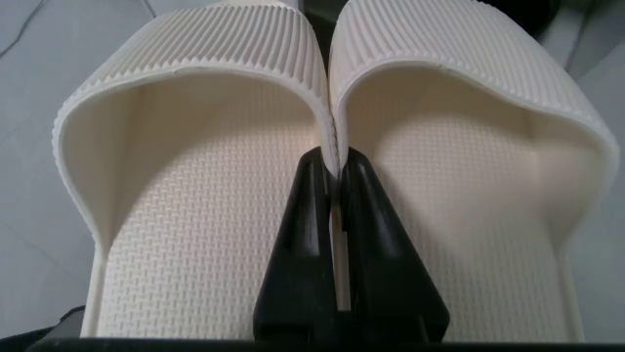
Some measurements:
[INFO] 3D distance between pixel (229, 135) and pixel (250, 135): 1.3 centimeters
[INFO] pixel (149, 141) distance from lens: 20.6 centimeters
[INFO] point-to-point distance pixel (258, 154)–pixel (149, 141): 7.2 centimeters
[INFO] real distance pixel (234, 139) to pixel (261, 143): 1.6 centimeters
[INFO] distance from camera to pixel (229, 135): 19.8 centimeters
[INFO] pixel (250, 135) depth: 20.1 centimeters
